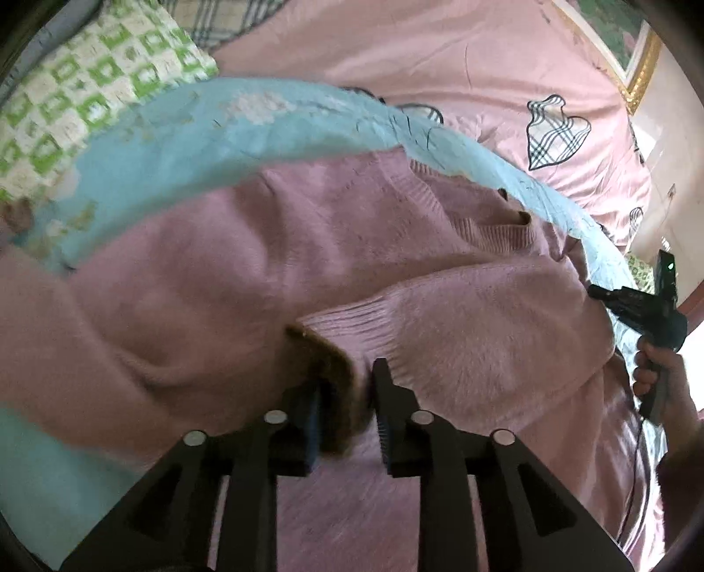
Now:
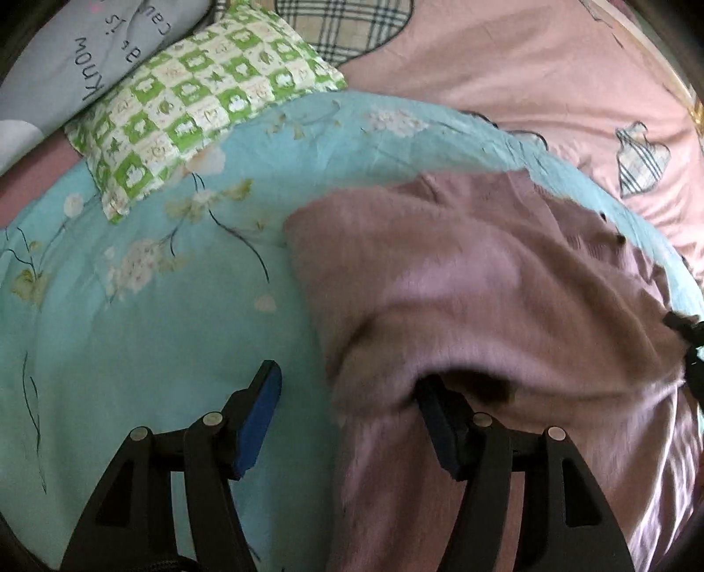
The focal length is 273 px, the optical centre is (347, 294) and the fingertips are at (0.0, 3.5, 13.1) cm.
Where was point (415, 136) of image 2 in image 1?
[275, 122]
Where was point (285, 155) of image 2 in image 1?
[131, 167]
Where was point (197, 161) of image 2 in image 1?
[57, 186]
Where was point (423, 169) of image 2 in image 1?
[273, 160]
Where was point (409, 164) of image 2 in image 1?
[259, 156]
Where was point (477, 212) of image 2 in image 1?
[330, 207]
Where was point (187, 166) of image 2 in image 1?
[48, 193]
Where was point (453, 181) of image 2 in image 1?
[303, 172]
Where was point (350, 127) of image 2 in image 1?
[202, 122]
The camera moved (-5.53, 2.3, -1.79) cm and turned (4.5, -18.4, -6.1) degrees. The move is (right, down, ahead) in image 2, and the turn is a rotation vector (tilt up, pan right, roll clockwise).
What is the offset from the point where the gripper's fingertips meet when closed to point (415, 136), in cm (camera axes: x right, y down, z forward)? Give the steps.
In image 1: (275, 122)
Lens distortion: too large to triangulate
Estimated depth: about 26.8 cm
Right of the camera: about 7.9 cm
Down from the camera: about -18.2 cm
From the fingertips = (right, down, depth) - fingertips = (7.9, -18.2, 26.8) - (0.0, 3.5, 13.1) = (7.9, -21.7, 13.7) cm
Between the fingers? no
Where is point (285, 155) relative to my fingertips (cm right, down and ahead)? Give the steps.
In image 1: (131, 167)
Lens distortion: too large to triangulate
Estimated depth: about 23.7 cm
Right of the camera: about -6.0 cm
Down from the camera: about -13.6 cm
From the fingertips = (right, down, depth) - fingertips = (-6.0, -13.6, 23.7) - (0.0, 3.5, 13.1) = (-6.0, -17.1, 10.6) cm
Between the fingers? no
